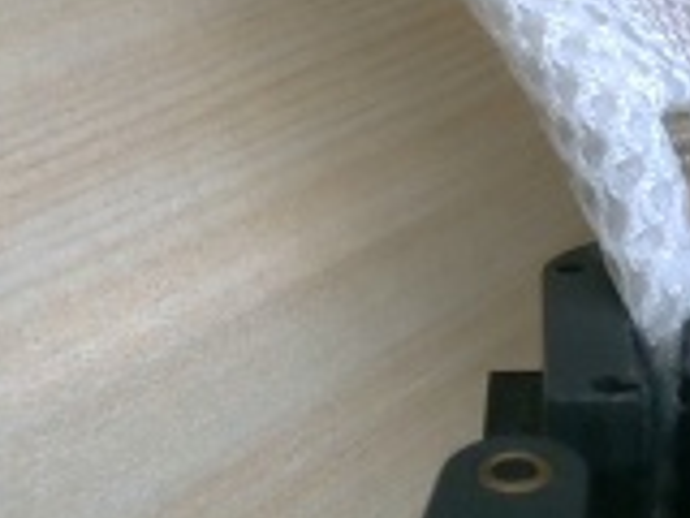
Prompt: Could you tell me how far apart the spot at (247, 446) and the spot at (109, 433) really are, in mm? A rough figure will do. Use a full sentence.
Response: The distance from the spot at (247, 446) to the spot at (109, 433) is 16 mm.

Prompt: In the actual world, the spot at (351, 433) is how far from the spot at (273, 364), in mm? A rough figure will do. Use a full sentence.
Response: The segment joining the spot at (351, 433) and the spot at (273, 364) has a length of 13 mm.

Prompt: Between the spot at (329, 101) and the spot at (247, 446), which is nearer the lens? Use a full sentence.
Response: Comparing the spot at (247, 446) with the spot at (329, 101), the nearer to the camera is the spot at (247, 446).

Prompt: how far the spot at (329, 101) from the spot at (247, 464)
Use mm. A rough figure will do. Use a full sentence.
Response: Measured point to point, the spot at (329, 101) and the spot at (247, 464) are 54 mm apart.

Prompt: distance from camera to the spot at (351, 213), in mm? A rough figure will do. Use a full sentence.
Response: The spot at (351, 213) has a depth from the camera of 136 mm.

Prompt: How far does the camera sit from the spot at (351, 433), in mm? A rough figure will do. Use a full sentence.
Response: The spot at (351, 433) sits 124 mm from the camera.

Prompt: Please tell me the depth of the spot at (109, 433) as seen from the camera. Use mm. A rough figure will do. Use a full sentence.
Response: From the look of it, the spot at (109, 433) is 120 mm from the camera.

